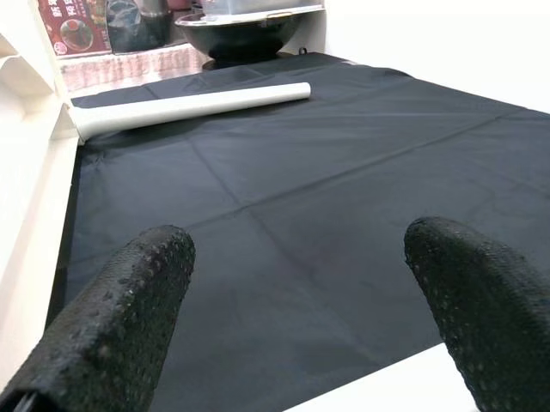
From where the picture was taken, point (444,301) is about 0.084 metres away.
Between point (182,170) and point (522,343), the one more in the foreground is point (522,343).
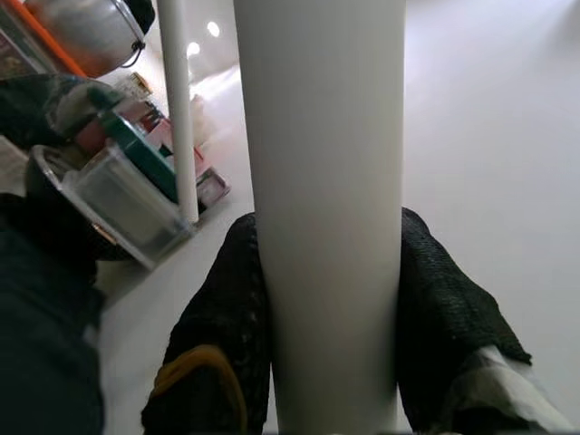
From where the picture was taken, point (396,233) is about 0.066 metres away.
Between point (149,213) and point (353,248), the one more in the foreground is point (353,248).
